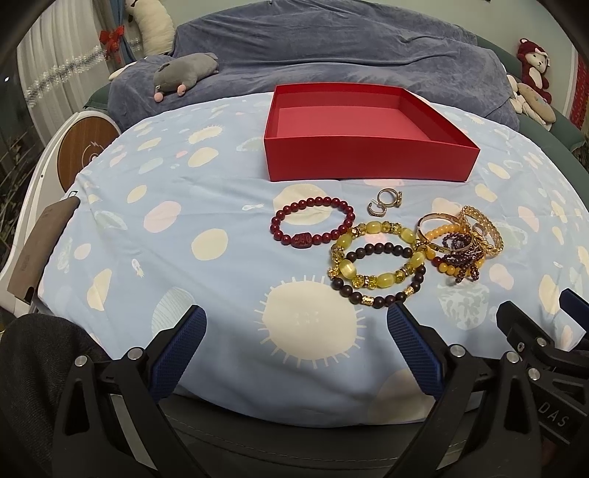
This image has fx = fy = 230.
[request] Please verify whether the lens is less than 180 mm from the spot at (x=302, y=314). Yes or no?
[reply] yes
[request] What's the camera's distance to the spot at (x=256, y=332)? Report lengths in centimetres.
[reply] It's roughly 13.0 cm from the lens.
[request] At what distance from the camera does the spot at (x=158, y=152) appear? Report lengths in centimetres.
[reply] 31.6 cm from the camera.
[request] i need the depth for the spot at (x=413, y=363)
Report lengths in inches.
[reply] Close to 3.0 in.
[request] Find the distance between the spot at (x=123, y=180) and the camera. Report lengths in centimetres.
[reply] Looks like 27.5 cm.
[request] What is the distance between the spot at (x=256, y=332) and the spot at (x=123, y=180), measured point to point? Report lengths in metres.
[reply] 0.324 m
